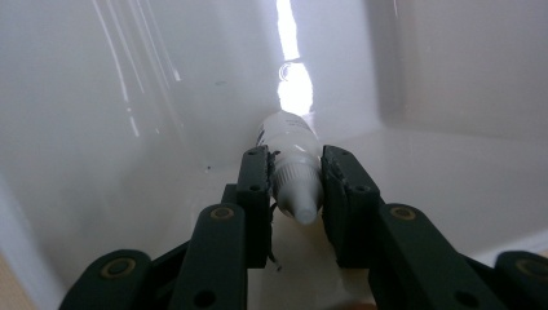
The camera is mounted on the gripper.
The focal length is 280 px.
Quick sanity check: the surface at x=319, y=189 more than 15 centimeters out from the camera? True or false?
false

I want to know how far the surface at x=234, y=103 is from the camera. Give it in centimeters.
17.6

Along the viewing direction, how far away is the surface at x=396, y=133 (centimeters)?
19.1

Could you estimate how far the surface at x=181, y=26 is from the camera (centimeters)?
16.2

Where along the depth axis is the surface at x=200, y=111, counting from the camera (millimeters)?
174

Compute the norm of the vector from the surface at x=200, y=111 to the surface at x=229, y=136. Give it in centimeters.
2.3

